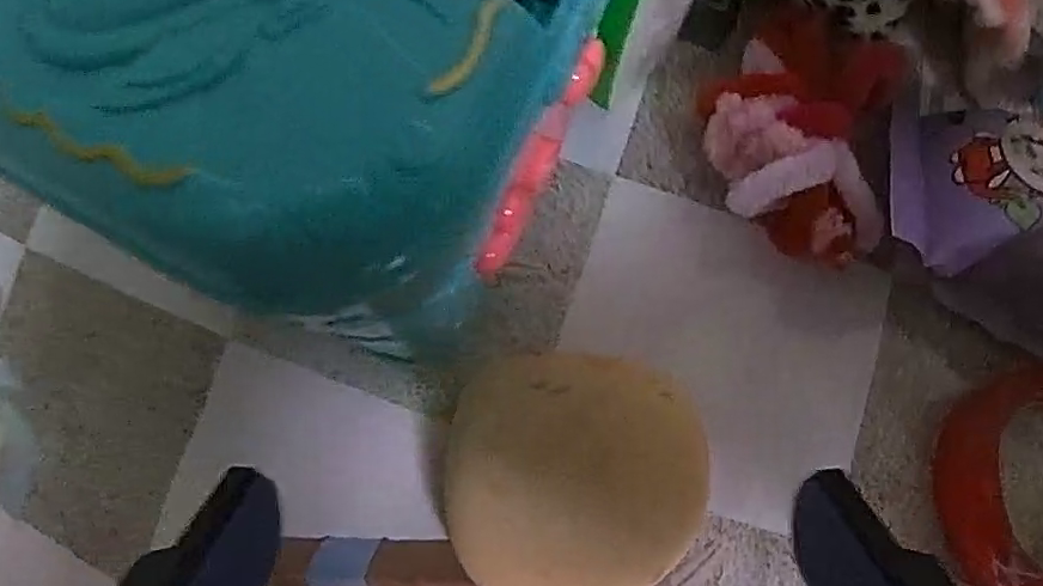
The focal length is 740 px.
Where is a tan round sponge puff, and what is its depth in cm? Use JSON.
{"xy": [577, 459], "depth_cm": 13.2}
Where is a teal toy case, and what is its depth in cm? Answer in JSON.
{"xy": [278, 38], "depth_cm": 6.8}
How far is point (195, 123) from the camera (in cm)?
6.6
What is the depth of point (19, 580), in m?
0.13
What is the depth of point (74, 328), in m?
0.15
